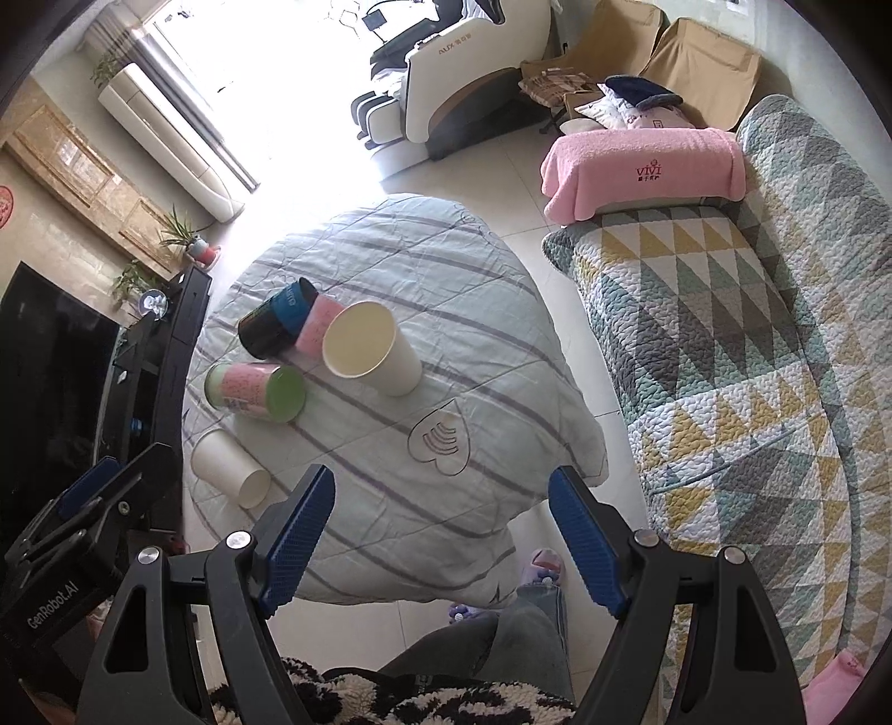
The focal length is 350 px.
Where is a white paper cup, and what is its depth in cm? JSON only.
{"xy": [367, 348], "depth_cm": 28.3}
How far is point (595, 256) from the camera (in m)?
0.728
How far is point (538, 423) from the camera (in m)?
0.315
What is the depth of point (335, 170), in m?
1.900
